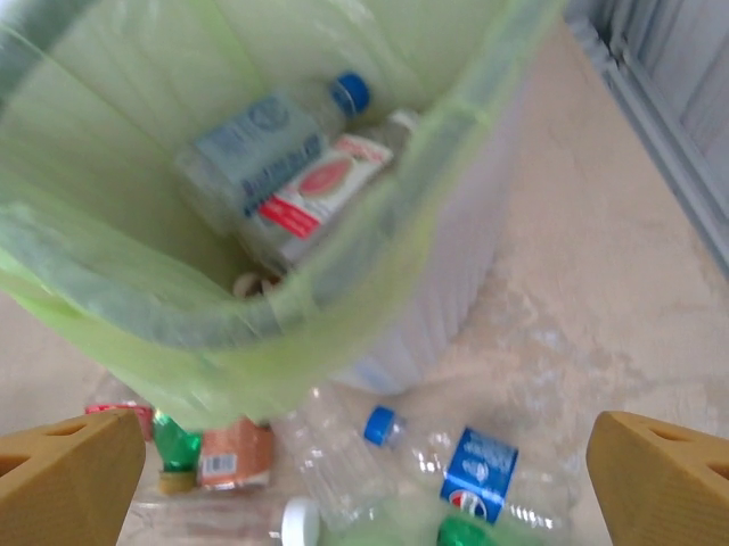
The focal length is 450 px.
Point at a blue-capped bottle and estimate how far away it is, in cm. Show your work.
Location: (476, 472)
Edges: (368, 423), (567, 515)
Span in pixels = √((567 - 368)² + (515 - 423)²) = 219 px
Physical span ≈ 15.5 cm
Depth = focal length · physical span / span in pixels = 450 · 15.5 / 219 = 31.8 cm
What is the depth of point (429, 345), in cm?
30.8
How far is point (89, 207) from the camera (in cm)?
26.1
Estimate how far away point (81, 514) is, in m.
0.076
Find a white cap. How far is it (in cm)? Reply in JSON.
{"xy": [300, 526], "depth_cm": 33.2}
